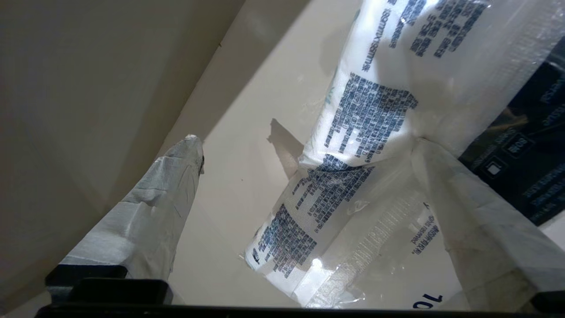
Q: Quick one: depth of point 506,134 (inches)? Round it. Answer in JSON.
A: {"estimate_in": 4}
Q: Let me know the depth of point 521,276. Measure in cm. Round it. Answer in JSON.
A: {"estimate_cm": 7}
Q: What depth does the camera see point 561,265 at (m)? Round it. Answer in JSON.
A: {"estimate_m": 0.08}
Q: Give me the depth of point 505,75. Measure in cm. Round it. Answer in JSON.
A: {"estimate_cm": 10}
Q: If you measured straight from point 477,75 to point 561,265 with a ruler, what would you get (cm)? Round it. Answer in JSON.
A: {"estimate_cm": 7}
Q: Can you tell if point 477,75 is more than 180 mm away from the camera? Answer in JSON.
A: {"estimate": false}
